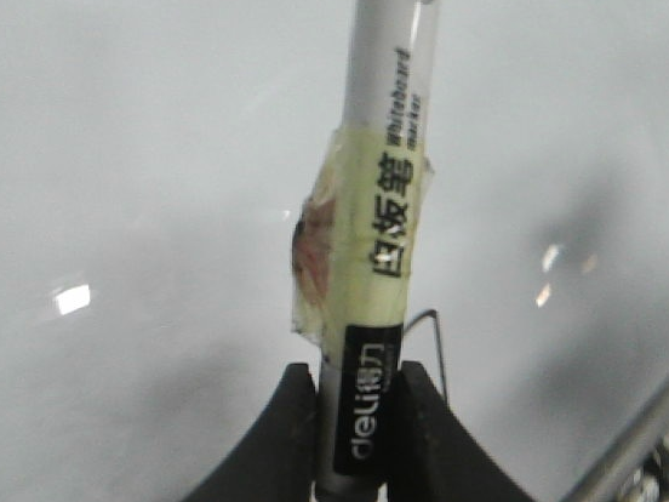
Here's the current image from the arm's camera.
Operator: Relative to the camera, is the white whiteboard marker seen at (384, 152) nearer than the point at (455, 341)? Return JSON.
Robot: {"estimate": true}
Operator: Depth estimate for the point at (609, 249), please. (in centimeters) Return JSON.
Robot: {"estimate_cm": 34.7}
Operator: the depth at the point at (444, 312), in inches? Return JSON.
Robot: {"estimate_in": 9.9}
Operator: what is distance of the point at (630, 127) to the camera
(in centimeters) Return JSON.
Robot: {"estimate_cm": 37.5}
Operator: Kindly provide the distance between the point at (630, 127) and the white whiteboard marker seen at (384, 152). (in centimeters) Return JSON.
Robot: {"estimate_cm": 33.8}
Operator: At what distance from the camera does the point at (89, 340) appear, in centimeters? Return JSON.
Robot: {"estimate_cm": 16.1}
